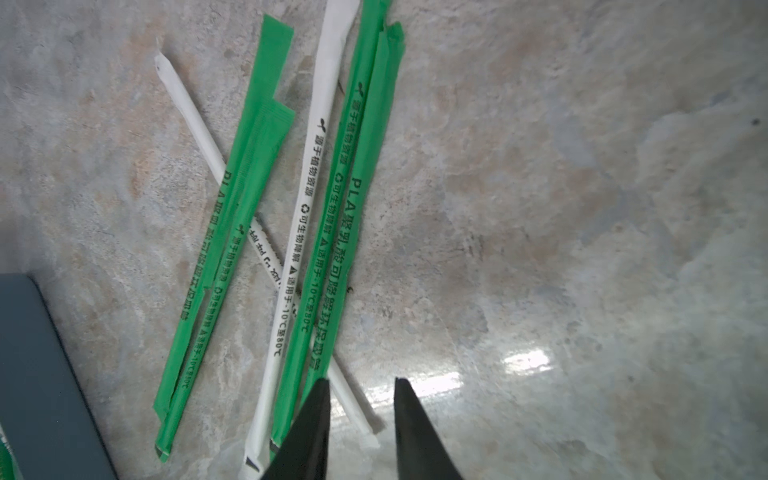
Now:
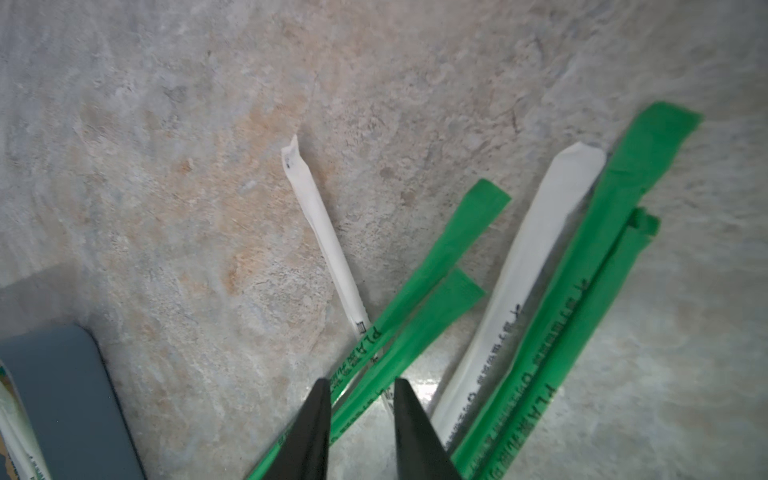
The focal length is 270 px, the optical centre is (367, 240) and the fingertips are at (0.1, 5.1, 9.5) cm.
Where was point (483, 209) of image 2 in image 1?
[277, 44]
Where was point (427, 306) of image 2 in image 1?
[260, 140]
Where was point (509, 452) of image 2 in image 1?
[338, 247]
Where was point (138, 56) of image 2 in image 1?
[46, 16]
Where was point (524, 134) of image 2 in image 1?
out of view
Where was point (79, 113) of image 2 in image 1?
[7, 78]
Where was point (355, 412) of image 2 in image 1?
[226, 252]
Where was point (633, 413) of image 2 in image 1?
[430, 195]
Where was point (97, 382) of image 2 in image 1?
[40, 324]
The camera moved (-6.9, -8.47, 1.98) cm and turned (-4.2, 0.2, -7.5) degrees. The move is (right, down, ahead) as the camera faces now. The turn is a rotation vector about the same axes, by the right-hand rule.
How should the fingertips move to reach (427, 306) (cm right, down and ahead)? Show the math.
In image 1: (260, 140)
Lens distortion: small
Corrected for the turn = (260, 140) rotated by (4.2, -0.2, 7.5) degrees = (271, 103)
Parallax in y = 103 - 306 = -203 px
Pixels from centre = 103 - 240 = -137 px
Depth = (focal length * move down - pixels from centre * move ahead) / parallax = (270 * (-8.47) - (-137) * 1.98) / (-203) = (-2286.9 - (-271.26)) / (-203) = -2015.64 / (-203) = 9.9 cm
Right of the camera = (x - centre x) * depth / focal length = (427 - 367) * 9.9 / 270 = 2.2 cm
Down from the camera = (y - centre y) * depth / focal length = (306 - 240) * 9.9 / 270 = 2.4 cm
From the fingertips = (right, down, depth) - fingertips = (2.2, 2.4, 9.9) - (0.1, 5.1, 9.5) = (2.1, -2.7, 0.4) cm
Would the fingertips close on that exact spot? no
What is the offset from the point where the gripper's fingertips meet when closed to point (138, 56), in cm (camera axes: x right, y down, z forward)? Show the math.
In image 1: (46, 16)
Lens distortion: small
Corrected for the turn = (46, 16) rotated by (4.2, -0.2, 7.5) degrees = (56, -65)
Parallax in y = -65 - 56 = -121 px
Pixels from centre = -65 - 240 = -305 px
Depth = (focal length * move down - pixels from centre * move ahead) / parallax = (270 * (-8.47) - (-305) * 1.98) / (-121) = (-2286.9 - (-603.9)) / (-121) = -1683 / (-121) = 13.9 cm
Right of the camera: about -11.8 cm
Down from the camera: about -8.9 cm
From the fingertips = (right, down, depth) - fingertips = (-11.8, -8.9, 13.9) - (0.1, 5.1, 9.5) = (-11.9, -14.0, 4.4) cm
Would the fingertips close on that exact spot? no
